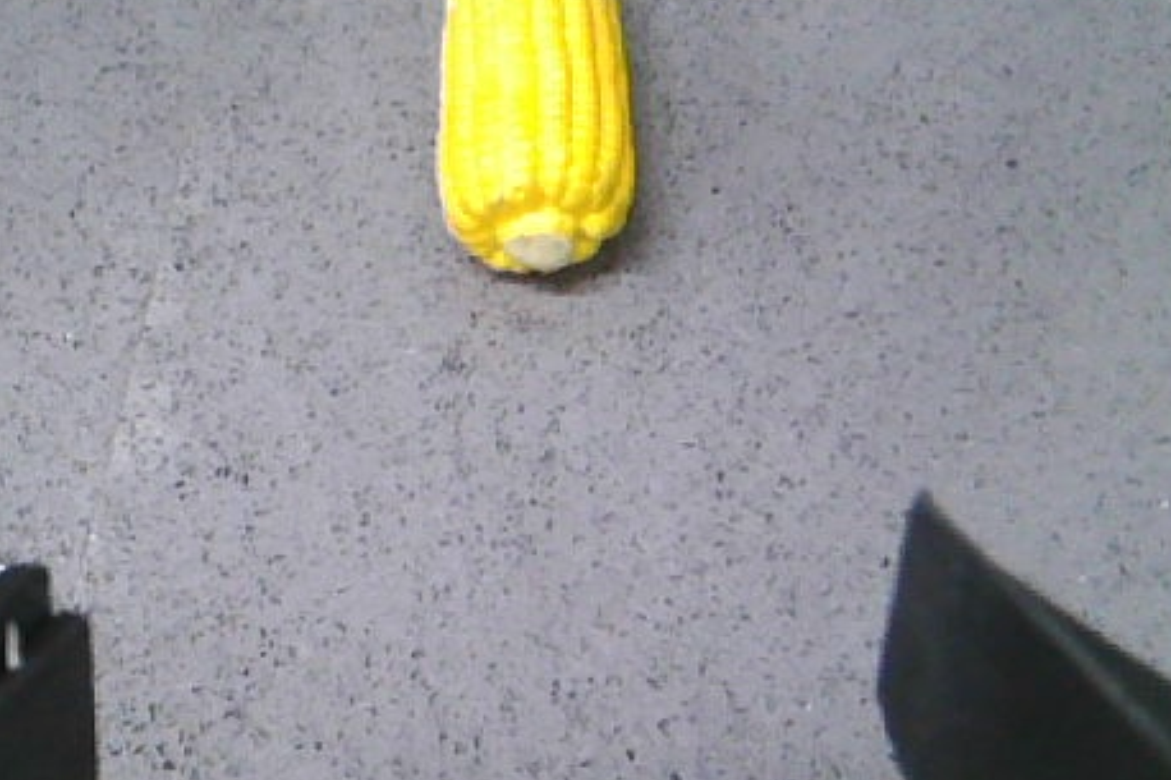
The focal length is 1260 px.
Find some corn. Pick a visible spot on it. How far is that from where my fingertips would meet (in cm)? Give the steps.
Where the fingertips would meet: pixel (487, 645), depth ~ 11.7 cm
Corn: pixel (538, 34), depth ~ 32.9 cm
Ahead = object depth - fingertip depth = 32.9 - 11.7 = 21.2 cm
Right of the fingertips ~ 1.9 cm
Down from the fingertips ~ -10.1 cm
Distance = sqrt(ahead**2 + right**2 + down**2) = sqrt(21.2**2 + 1.9**2 + (-10.1)**2) = 23.6 cm
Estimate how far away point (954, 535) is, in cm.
10.8
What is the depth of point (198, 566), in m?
0.295
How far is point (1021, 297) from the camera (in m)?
0.329
